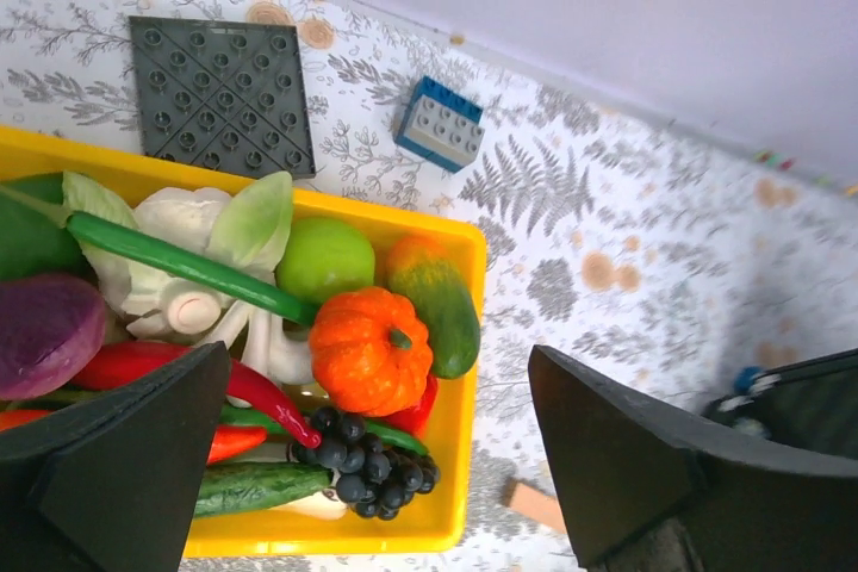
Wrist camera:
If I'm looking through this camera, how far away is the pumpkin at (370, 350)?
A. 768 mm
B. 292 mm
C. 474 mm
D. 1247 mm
B.
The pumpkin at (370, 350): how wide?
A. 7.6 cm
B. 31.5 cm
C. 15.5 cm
A.
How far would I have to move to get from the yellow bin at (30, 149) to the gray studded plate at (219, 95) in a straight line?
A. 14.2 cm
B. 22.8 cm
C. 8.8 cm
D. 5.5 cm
A.
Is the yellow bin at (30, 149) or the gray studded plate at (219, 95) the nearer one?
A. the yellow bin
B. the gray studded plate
A.
